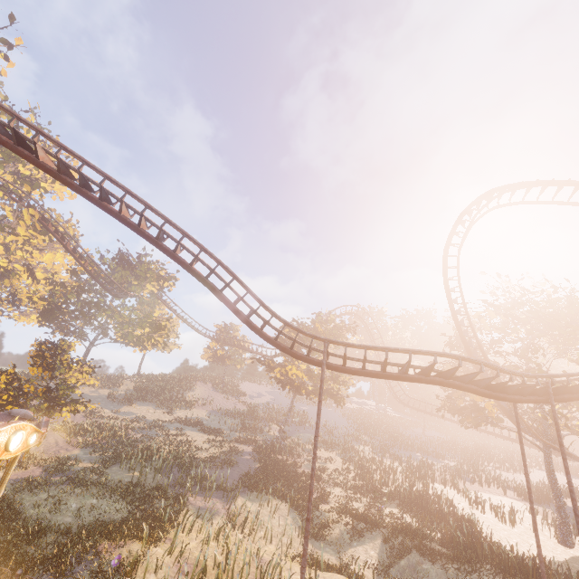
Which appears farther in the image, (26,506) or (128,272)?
(128,272)

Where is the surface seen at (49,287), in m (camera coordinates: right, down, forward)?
(-33.68, -0.32, 40.59)

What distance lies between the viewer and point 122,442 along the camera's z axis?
79.0ft

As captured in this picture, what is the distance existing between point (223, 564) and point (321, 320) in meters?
24.9

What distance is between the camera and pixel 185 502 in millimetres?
16109

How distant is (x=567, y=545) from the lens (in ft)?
66.6

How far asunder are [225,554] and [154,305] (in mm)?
47090

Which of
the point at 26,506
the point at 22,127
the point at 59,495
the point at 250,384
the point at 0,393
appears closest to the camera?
the point at 26,506

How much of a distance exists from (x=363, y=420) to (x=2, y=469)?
170ft

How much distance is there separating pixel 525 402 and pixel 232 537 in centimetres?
1628

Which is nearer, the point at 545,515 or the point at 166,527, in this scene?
the point at 166,527

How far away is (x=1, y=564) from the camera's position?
10.2 metres

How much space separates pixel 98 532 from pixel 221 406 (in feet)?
108

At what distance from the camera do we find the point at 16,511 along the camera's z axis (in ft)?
41.1

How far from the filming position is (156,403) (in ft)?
130

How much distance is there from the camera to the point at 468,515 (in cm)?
2125

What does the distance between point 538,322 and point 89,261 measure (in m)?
44.0

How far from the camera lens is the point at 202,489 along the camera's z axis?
18.1 meters

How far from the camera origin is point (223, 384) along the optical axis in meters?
53.8

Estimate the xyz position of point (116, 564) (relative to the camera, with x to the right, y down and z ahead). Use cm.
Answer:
(-597, 949, 997)

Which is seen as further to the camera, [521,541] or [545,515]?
[545,515]

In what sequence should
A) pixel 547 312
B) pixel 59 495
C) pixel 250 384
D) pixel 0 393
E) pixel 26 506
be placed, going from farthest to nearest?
pixel 250 384, pixel 547 312, pixel 0 393, pixel 59 495, pixel 26 506

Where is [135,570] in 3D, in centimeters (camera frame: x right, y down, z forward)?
(-548, 998, 1029)
